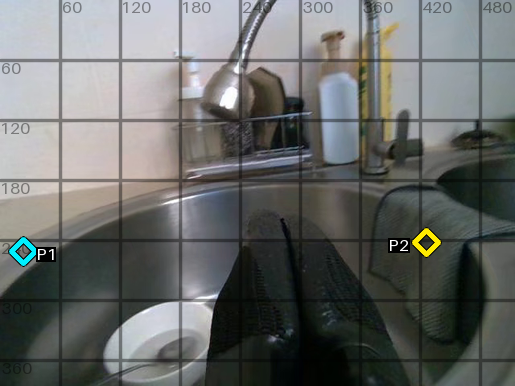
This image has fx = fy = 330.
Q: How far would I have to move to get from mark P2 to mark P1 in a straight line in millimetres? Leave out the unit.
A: 361
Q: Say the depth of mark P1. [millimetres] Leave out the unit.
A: 302
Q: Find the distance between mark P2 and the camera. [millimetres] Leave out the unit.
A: 272
